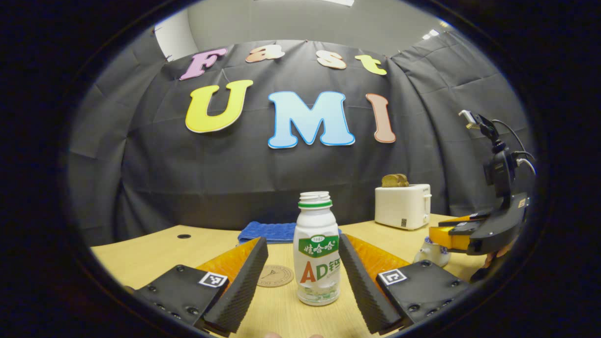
The camera sees the point at <255, 111> at a depth of 0.634 m.
The point at <273, 286> is at a depth of 0.225 m.
The distance from the camera to the point at <417, 199> is 0.389 m.
The camera is separated from the point at <286, 262> by 0.327 m.
Measured from the camera, the point at <400, 202> is 0.439 m away.
In terms of distance to the camera, between the point at <296, 53> and the point at <178, 155> the larger belongs to the point at <296, 53>.
